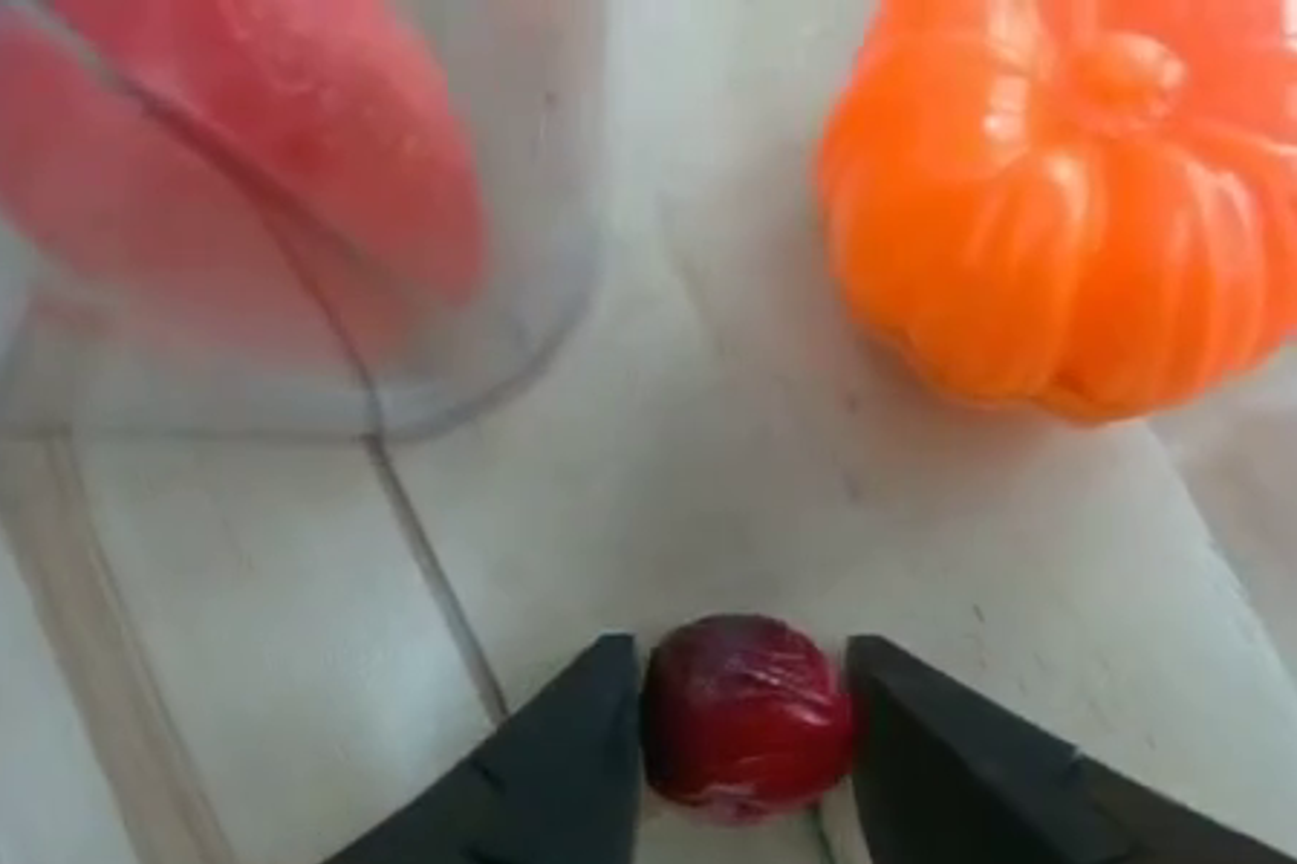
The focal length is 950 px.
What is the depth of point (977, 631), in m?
0.11
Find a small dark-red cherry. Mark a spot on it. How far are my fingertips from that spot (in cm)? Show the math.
Where the fingertips would meet: pixel (770, 681), depth ≈ 10.9 cm
Small dark-red cherry: pixel (746, 718), depth ≈ 9.5 cm
Forward = object depth - fingertip depth = 9.5 - 10.9 = -1.4 cm
Right of the fingertips ≈ -0.4 cm
Down from the fingertips ≈ 0.1 cm
Straight-line distance = sqrt(forward^2 + right^2 + down^2) = sqrt((-1.4)^2 + (-0.4)^2 + 0.1^2) = 1.5 cm
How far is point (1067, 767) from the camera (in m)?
0.07
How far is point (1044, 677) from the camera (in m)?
0.11
